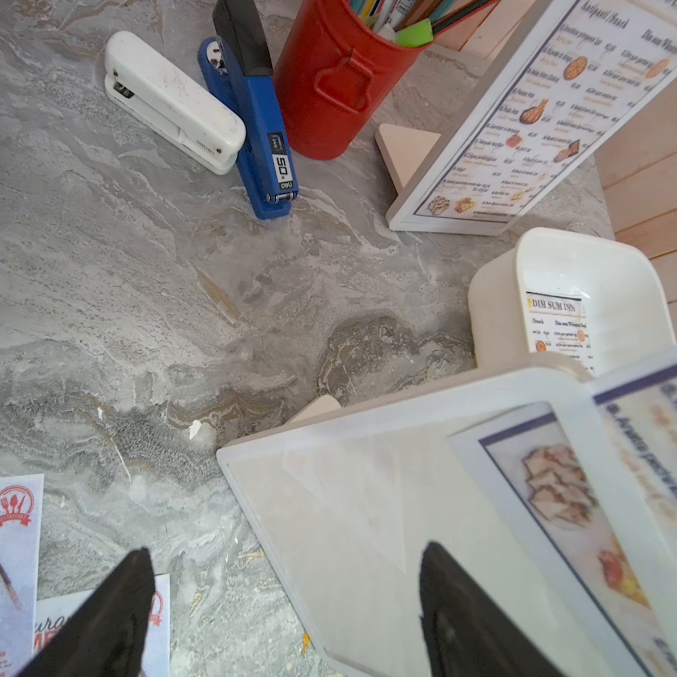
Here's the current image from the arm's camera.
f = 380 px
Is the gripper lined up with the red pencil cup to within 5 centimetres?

No

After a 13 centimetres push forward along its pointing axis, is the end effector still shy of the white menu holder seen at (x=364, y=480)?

No

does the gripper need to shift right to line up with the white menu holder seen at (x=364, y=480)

Yes

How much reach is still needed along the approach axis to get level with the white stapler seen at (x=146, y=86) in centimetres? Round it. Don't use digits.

Twenty-four centimetres

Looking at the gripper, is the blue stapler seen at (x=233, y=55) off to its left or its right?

Left

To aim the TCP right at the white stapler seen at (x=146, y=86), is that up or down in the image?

Up

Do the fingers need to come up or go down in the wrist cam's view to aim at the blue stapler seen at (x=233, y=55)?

Up

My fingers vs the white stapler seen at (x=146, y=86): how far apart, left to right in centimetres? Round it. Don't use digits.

Nine centimetres to the left

